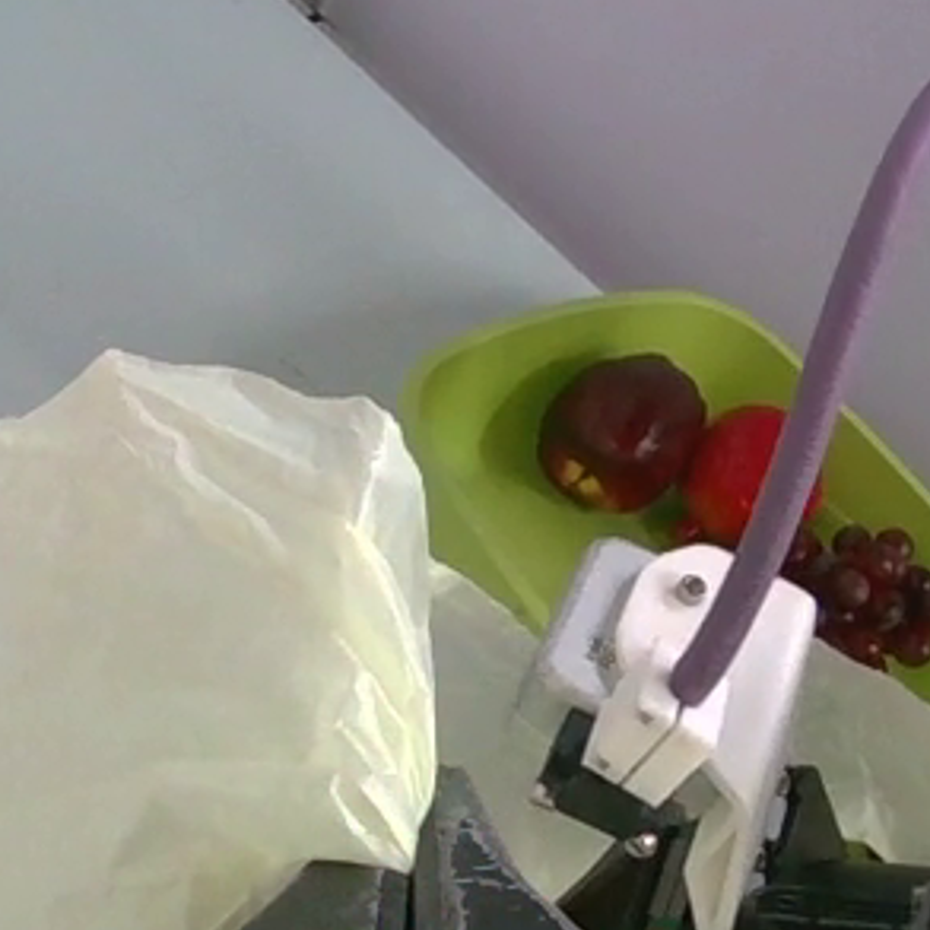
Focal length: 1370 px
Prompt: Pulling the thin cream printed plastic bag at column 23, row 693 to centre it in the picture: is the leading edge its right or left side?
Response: Right.

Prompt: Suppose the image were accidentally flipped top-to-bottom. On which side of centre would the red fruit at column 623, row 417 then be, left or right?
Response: Right.

